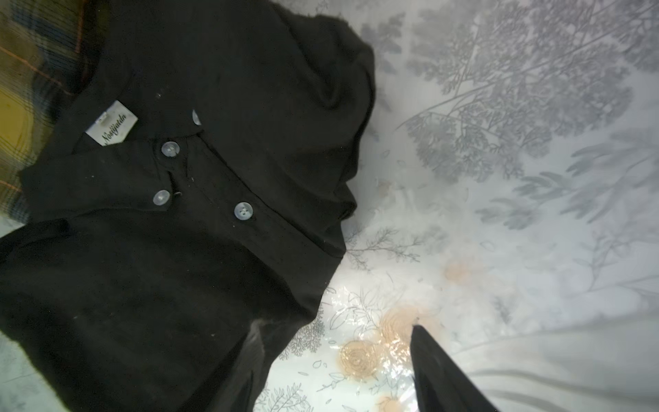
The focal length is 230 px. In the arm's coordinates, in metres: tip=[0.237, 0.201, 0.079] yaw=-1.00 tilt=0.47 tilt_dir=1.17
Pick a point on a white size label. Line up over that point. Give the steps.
White size label: at (113, 125)
Going straight down, the gripper lands at: (361, 276)
Offset right in the picture ≈ -0.172 m
Offset up in the picture ≈ 0.099 m
Picture right, in the arm's axes = (cos(yaw), sin(yaw)) = (cos(-1.00), sin(-1.00)) = (0.540, -0.841)
Picture up, in the arm's axes = (-sin(yaw), cos(yaw)) = (0.841, 0.540)
Move = offset right * picture right + offset up * picture up = -0.172 * (0.540, -0.841) + 0.099 * (0.841, 0.540) = (-0.010, 0.198) m
Goal = tip + move = (0.237, 0.201) + (-0.010, 0.198) = (0.227, 0.399) m
Length of the move = sqrt((-0.010)^2 + 0.198^2) = 0.198 m
Lined up already (within 0.02 m)? 0.198 >= 0.02, so no
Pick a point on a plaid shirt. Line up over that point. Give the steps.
Plaid shirt: at (67, 40)
Going straight down, the gripper lands at: (361, 276)
Offset right in the picture ≈ -0.200 m
Offset up in the picture ≈ 0.152 m
Picture right, in the arm's axes = (cos(yaw), sin(yaw)) = (cos(-1.00), sin(-1.00)) = (0.540, -0.841)
Picture up, in the arm's axes = (-sin(yaw), cos(yaw)) = (0.841, 0.540)
Move = offset right * picture right + offset up * picture up = -0.200 * (0.540, -0.841) + 0.152 * (0.841, 0.540) = (0.020, 0.250) m
Goal = tip + move = (0.237, 0.201) + (0.020, 0.250) = (0.257, 0.451) m
Length of the move = sqrt(0.020^2 + 0.250^2) = 0.251 m
Lined up already (within 0.02 m)? 0.251 >= 0.02, so no
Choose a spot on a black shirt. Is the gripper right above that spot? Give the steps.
Black shirt: at (138, 286)
Going straight down, the gripper lands at: (361, 276)
Offset right in the picture ≈ -0.143 m
Offset up in the picture ≈ -0.004 m
Picture right, in the arm's axes = (cos(yaw), sin(yaw)) = (cos(-1.00), sin(-1.00)) = (0.540, -0.841)
Picture up, in the arm's axes = (-sin(yaw), cos(yaw)) = (0.841, 0.540)
Move = offset right * picture right + offset up * picture up = -0.143 * (0.540, -0.841) + (-0.004) * (0.841, 0.540) = (-0.081, 0.118) m
Goal = tip + move = (0.237, 0.201) + (-0.081, 0.118) = (0.156, 0.319) m
Length of the move = sqrt((-0.081)^2 + 0.118^2) = 0.143 m
Lined up (within 0.02 m)? 0.143 >= 0.02, so no
